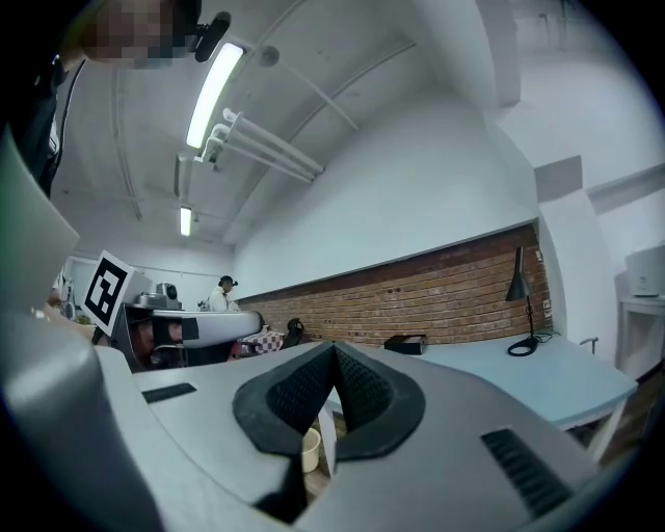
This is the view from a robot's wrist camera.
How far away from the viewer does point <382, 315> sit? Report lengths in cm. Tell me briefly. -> The depth of point <382, 315> is 125.8 centimeters.
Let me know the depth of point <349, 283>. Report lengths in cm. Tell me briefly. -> The z-distance from the camera to point <349, 283> is 153.2 centimeters.
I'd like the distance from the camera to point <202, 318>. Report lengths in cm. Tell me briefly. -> Point <202, 318> lies at roughly 10.7 centimeters from the camera.
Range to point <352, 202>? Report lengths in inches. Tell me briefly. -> Point <352, 202> sits 57.3 inches from the camera.
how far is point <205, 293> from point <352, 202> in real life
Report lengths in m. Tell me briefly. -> A straight line from point <352, 202> to point <205, 293> would be 4.453 meters long.
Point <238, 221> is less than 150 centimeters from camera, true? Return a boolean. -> false
